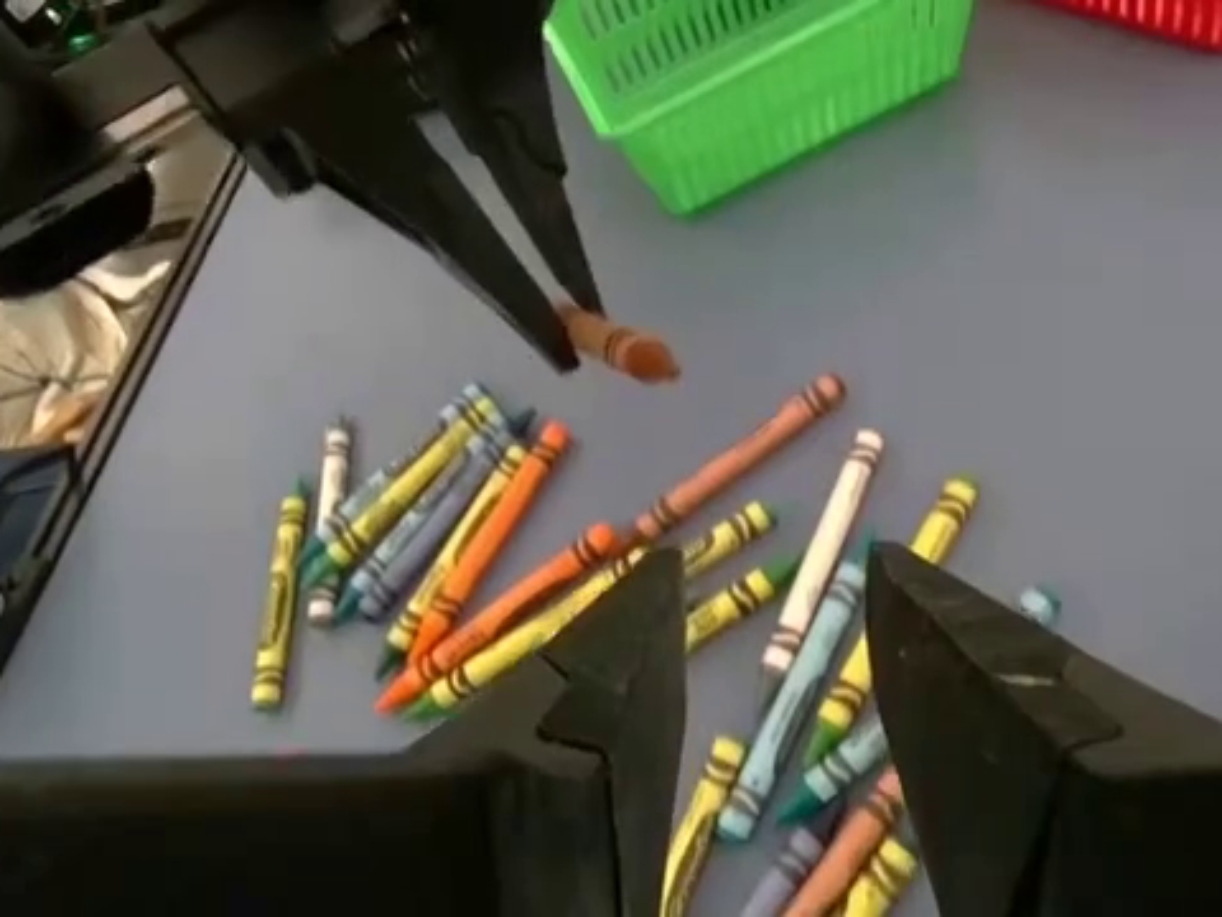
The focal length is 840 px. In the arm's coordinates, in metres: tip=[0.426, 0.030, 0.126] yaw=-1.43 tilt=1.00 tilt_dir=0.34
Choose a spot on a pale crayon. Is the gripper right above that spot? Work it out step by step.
Pale crayon: pixel (861, 459)
Spot straight below the gripper: (883, 797)
Gap right in the picture ≈ 0.005 m (as if seen from straight overhead; perspective puts the point's pixel left of the landing spot)
Gap up in the picture ≈ 0.094 m
Picture right, in the arm's axes = (cos(yaw), sin(yaw)) = (cos(-1.43), sin(-1.43)) = (0.140, -0.990)
Picture up, in the arm's axes = (-sin(yaw), cos(yaw)) = (0.990, 0.140)
Move = gap right × picture right + gap up × picture up = 0.005 × (0.140, -0.990) + 0.094 × (0.990, 0.140) = (0.094, 0.008) m
Goal = tip + move = (0.426, 0.030) + (0.094, 0.008) = (0.520, 0.038) m
Distance to move = √(0.094² + 0.008²) = 0.094 m
Lined up (within 0.02 m)? 0.094 ≥ 0.02, so no
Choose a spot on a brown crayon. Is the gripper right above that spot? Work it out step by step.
Brown crayon: pixel (823, 396)
Spot straight below the gripper: (883, 797)
Gap right in the picture ≈ -0.004 m
Gap up in the picture ≈ 0.120 m
Picture right, in the arm's axes = (cos(yaw), sin(yaw)) = (cos(-1.43), sin(-1.43)) = (0.140, -0.990)
Picture up, in the arm's axes = (-sin(yaw), cos(yaw)) = (0.990, 0.140)
Move = gap right × picture right + gap up × picture up = -0.004 × (0.140, -0.990) + 0.120 × (0.990, 0.140) = (0.118, 0.021) m
Goal = tip + move = (0.426, 0.030) + (0.118, 0.021) = (0.544, 0.051) m
Distance to move = √(0.118² + 0.021²) = 0.120 m
Lined up (within 0.02 m)? 0.120 ≥ 0.02, so no
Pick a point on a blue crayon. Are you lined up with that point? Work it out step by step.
Blue crayon: pixel (782, 722)
Spot straight below the gripper: (883, 797)
Gap right in the picture ≈ -0.023 m
Gap up in the picture ≈ 0.019 m
Picture right, in the arm's axes = (cos(yaw), sin(yaw)) = (cos(-1.43), sin(-1.43)) = (0.140, -0.990)
Picture up, in the arm's axes = (-sin(yaw), cos(yaw)) = (0.990, 0.140)
Move = gap right × picture right + gap up × picture up = -0.023 × (0.140, -0.990) + 0.019 × (0.990, 0.140) = (0.016, 0.025) m
Goal = tip + move = (0.426, 0.030) + (0.016, 0.025) = (0.442, 0.055) m
Distance to move = √(0.016² + 0.025²) = 0.030 m
Lined up (within 0.02 m)? 0.030 ≥ 0.02, so no
